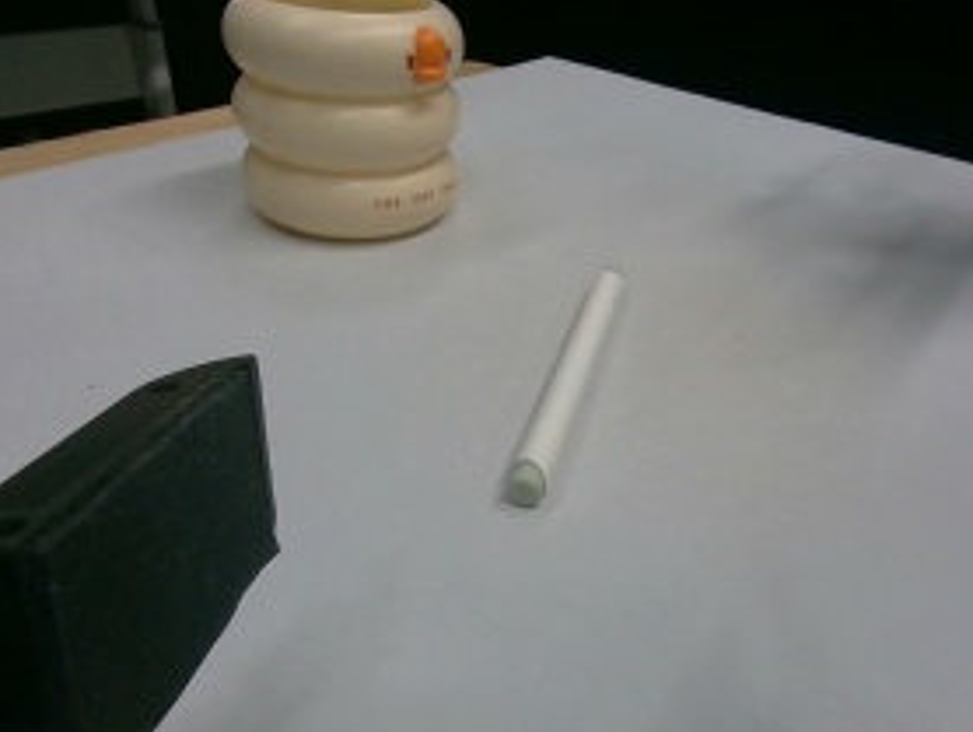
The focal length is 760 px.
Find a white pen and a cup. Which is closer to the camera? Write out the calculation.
White pen: pixel (526, 485), depth ≈ 21.9 cm
Cup: pixel (341, 47), depth ≈ 30.4 cm
Compare the depths: 21.9 < 30.4
Closer to the camera: white pen
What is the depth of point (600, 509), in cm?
22.5
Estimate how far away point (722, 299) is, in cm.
34.7
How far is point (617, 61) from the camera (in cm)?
131.0
